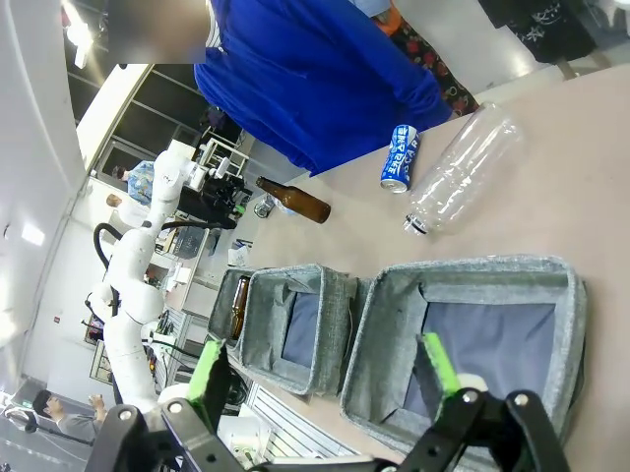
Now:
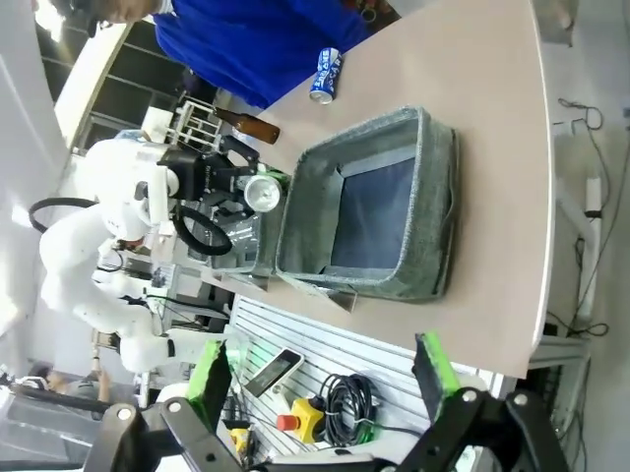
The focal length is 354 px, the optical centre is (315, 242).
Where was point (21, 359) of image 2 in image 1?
[14, 374]
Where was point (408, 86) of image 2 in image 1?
[517, 199]
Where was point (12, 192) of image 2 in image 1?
[23, 208]
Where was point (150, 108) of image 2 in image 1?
[173, 141]
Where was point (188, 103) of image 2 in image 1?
[212, 140]
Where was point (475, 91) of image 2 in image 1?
[609, 231]
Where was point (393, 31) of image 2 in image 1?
[490, 119]
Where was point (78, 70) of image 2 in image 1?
[104, 91]
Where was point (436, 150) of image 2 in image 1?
[580, 323]
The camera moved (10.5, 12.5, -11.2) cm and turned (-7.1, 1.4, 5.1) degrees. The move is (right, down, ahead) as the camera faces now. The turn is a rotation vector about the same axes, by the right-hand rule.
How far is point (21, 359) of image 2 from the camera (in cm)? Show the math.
Same point in image 1: (14, 374)
Lens distortion: too large to triangulate
Depth ≈ 405.5 cm
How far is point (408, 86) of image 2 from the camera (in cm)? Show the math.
Same point in image 1: (517, 199)
Lens distortion: too large to triangulate
Depth ≈ 53.9 cm
